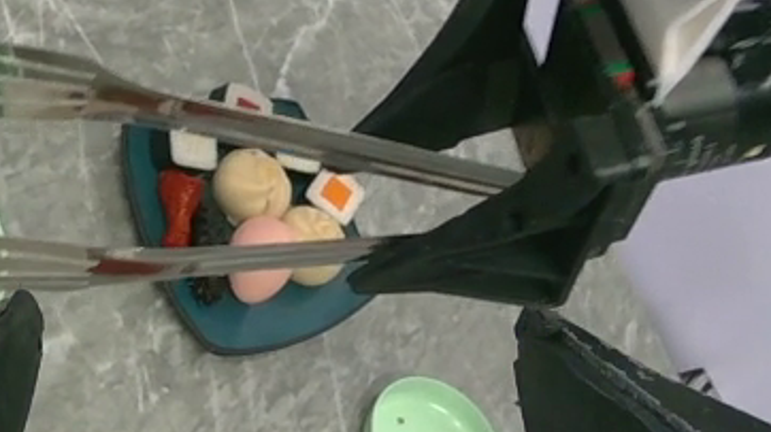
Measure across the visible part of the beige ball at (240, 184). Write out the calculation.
Actual size: about 5.3 cm
Edge pixels: (213, 189), (287, 178)
Size in pixels = sqrt((287 - 213)^2 + (189 - 178)^2) = 75 px
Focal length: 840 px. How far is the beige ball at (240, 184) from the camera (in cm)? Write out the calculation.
Depth = focal length * actual size / size in pixels = 840 * 5.3 / 75 = 59.4 cm
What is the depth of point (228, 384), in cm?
55.7
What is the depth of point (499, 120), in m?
0.330
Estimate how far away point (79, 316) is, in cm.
50.9
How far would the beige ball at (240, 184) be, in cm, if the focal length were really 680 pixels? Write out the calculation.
Depth = focal length * actual size / size in pixels = 680 * 5.3 / 75 = 48.1 cm
